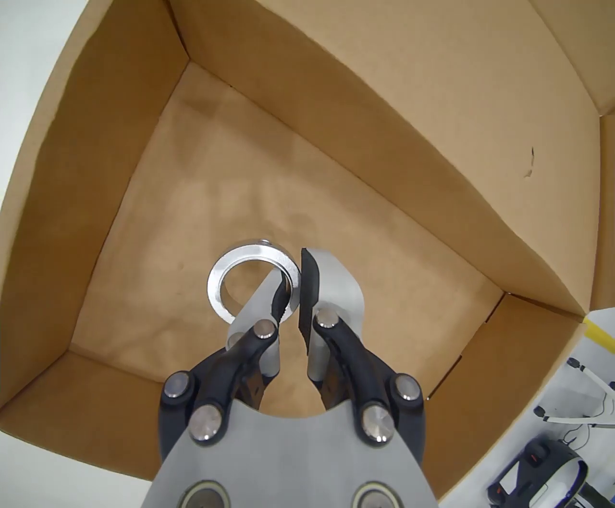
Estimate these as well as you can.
[INFO] lens-to-point at (161, 81) distance: 4.4 inches
[INFO] range to the point at (140, 233): 5.6 inches
[INFO] spatial distance the point at (363, 216) to the point at (140, 233): 5.9 inches
[INFO] camera proximity the point at (121, 470) vs the point at (285, 375): the point at (121, 470)
[INFO] closer to camera (the point at (251, 193) vs the point at (496, 295)): the point at (251, 193)
[INFO] viewer distance to the point at (363, 216): 6.6 inches
